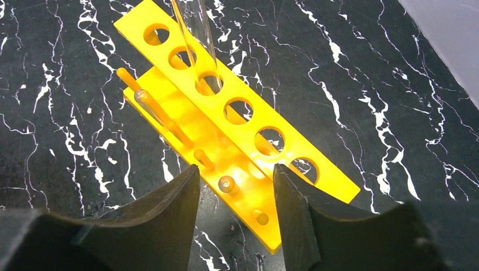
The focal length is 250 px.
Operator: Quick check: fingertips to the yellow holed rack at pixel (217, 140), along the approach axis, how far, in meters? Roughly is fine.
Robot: 0.08 m
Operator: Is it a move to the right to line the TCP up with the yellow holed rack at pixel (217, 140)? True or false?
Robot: false
